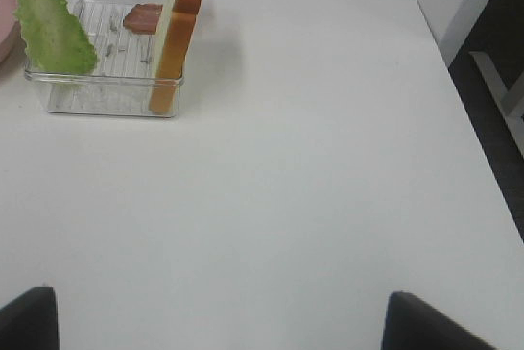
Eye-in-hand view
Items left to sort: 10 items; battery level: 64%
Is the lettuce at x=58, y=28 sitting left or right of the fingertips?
Confirmed: left.

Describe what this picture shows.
A clear container holding what look like sandwich ingredients, including a crinkled green leaf and a bread-like slice, sits on a white table, with dark gripper tips at the bottom corners.

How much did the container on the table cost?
Can't tell from the photo.

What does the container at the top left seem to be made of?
It seems to be made of clear plastic.

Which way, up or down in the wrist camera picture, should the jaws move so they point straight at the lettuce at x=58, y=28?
Up in the wrist-cam view.

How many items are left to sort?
There are 10 items left to sort.

